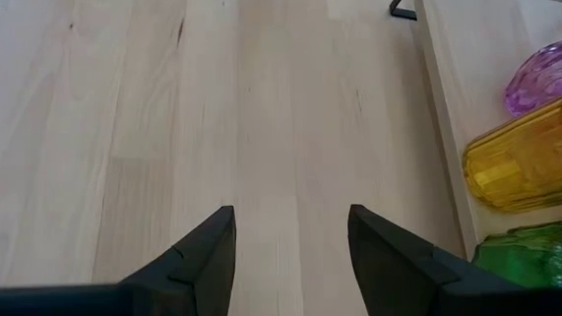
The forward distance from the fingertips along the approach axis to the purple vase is 147 mm.
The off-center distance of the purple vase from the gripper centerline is 198 mm to the right.
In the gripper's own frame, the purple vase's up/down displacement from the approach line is 35 mm up.
